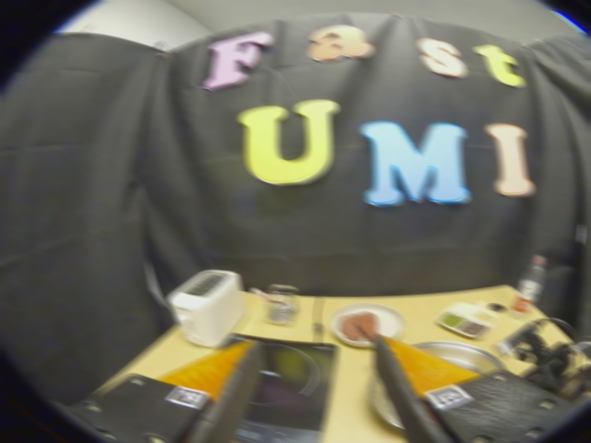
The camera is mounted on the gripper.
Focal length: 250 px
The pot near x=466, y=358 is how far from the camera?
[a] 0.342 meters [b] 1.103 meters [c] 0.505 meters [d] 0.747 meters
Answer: [a] 0.342 meters
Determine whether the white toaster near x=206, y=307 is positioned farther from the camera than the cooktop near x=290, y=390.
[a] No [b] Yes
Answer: [b] Yes
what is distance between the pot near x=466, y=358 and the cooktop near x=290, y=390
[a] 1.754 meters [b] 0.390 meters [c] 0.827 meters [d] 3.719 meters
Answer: [b] 0.390 meters
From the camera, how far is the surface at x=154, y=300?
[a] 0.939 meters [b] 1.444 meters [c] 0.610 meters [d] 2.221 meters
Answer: [a] 0.939 meters
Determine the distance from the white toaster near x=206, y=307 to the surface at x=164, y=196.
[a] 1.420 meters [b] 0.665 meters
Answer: [b] 0.665 meters
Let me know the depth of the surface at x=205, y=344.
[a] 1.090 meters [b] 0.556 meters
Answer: [b] 0.556 meters
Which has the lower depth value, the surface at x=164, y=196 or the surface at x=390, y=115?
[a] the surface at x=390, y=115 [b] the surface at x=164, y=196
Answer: [a] the surface at x=390, y=115
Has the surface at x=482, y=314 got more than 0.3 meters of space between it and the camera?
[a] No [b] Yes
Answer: [b] Yes
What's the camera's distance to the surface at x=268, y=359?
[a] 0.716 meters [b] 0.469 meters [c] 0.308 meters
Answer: [b] 0.469 meters
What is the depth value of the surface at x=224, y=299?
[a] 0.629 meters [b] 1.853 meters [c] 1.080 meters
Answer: [a] 0.629 meters
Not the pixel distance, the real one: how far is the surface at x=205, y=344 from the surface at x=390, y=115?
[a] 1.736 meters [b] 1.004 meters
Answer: [b] 1.004 meters
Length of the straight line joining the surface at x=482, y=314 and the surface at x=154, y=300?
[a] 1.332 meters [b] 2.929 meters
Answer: [a] 1.332 meters
